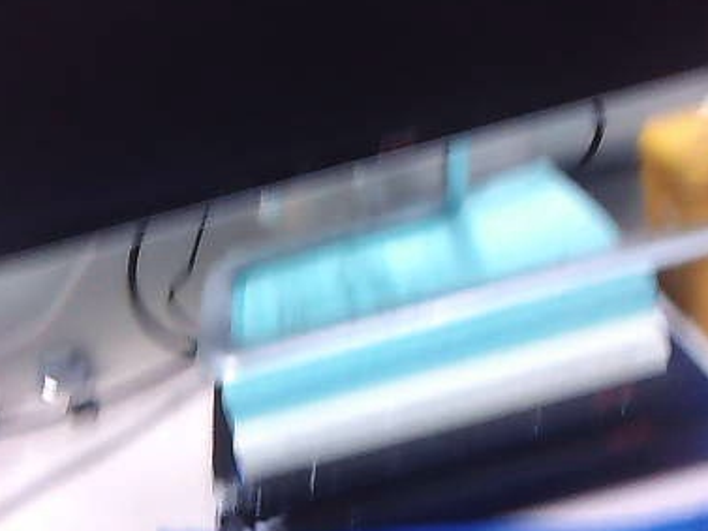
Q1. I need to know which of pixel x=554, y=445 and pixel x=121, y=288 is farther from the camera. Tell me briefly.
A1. Out of pixel x=554, y=445 and pixel x=121, y=288, the one further from the camera is pixel x=121, y=288.

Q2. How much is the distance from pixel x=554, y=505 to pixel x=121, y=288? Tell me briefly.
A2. A string stretched from pixel x=554, y=505 to pixel x=121, y=288 would measure 38.6 cm.

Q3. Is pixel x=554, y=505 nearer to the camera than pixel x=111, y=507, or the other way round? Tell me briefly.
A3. Of pixel x=111, y=507 and pixel x=554, y=505, nearest the camera position is pixel x=554, y=505.

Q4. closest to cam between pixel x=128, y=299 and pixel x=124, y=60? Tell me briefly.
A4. Measured from the camera, the closer of pixel x=128, y=299 and pixel x=124, y=60 is pixel x=124, y=60.

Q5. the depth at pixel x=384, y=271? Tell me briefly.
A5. The estimated depth of pixel x=384, y=271 from the camera is 57.2 cm.

